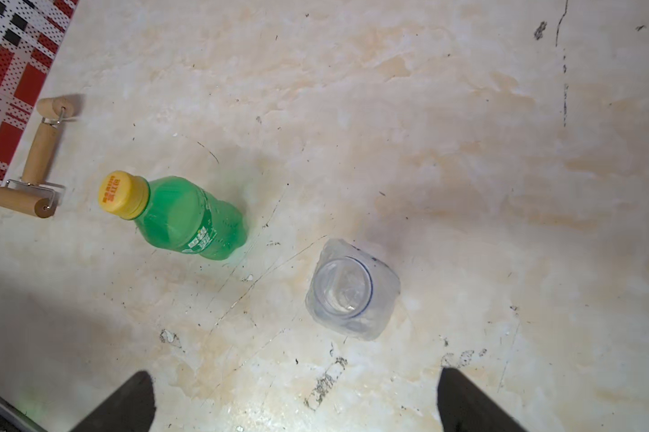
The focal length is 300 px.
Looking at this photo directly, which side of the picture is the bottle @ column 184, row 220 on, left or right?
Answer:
left
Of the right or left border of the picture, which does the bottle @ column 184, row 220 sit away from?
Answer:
right
